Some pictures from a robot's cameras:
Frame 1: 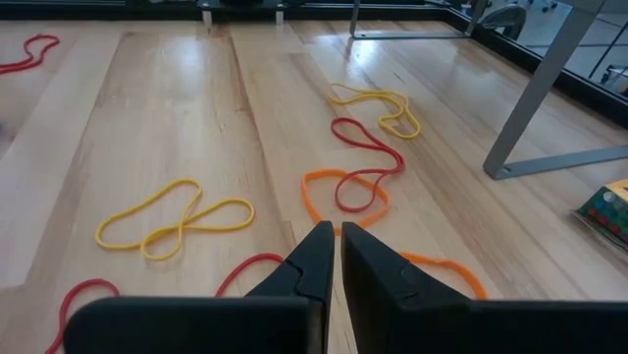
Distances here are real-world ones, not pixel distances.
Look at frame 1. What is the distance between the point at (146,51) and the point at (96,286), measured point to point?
12.2 in.
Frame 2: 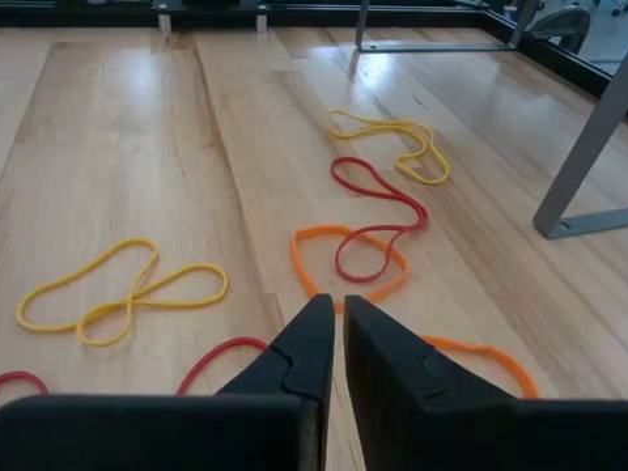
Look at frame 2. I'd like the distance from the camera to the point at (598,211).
11.3 in.
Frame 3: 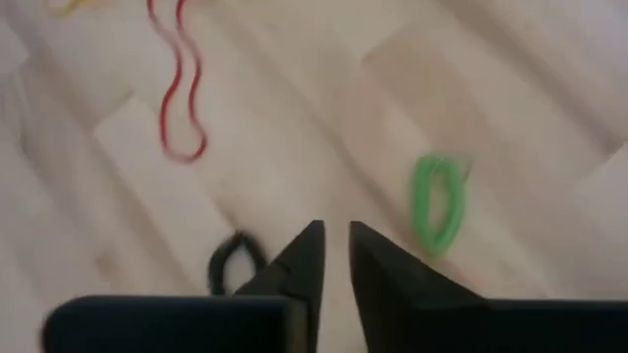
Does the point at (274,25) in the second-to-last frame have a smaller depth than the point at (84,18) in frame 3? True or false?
False.
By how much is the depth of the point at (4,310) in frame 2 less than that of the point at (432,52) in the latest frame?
1.3 in.
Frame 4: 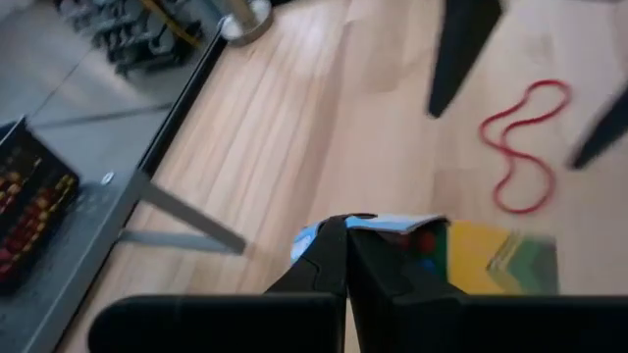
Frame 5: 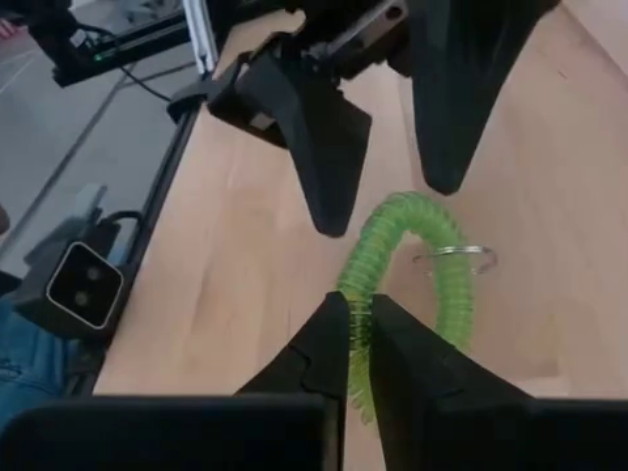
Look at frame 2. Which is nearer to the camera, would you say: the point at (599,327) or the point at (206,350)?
The point at (206,350).
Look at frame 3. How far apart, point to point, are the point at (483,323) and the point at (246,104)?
8.2 in.
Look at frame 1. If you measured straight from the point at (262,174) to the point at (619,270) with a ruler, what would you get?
9.6 in.
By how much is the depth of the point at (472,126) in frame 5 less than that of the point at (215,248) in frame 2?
4.0 in.
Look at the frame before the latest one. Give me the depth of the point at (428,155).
11.1 in.
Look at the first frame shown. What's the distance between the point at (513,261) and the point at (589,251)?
2.4 in.
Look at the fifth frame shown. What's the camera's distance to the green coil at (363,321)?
3.8 in.
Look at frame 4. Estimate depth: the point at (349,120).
13.7 in.
